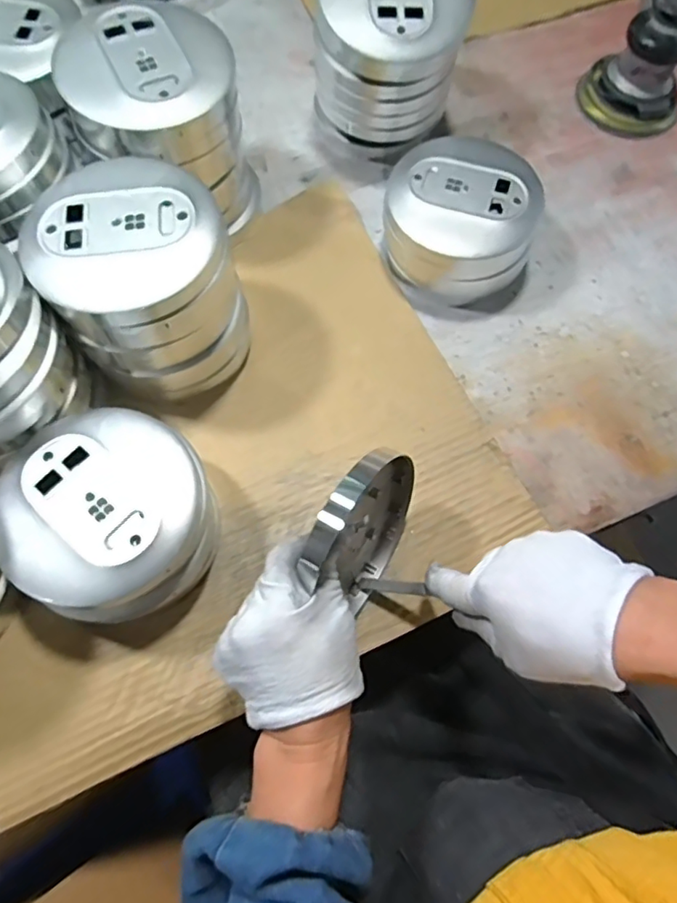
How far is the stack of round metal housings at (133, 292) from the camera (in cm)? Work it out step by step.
Opposite edges: (139, 157), (139, 393)
Physical size ≈ 18.7 cm
Size in pixels = 393 - 157 = 236 px
Focal length ≈ 560 px
Distance from the camera = focal length · physical size / size in pixels = 560 · 18.7 / 236 = 44.4 cm
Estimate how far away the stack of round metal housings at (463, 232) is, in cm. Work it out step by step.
Opposite edges: (457, 136), (457, 306)
Physical size ≈ 15.7 cm
Size in pixels = 306 - 136 = 170 px
Distance from the camera = focal length · physical size / size in pixels = 560 · 15.7 / 170 = 51.7 cm
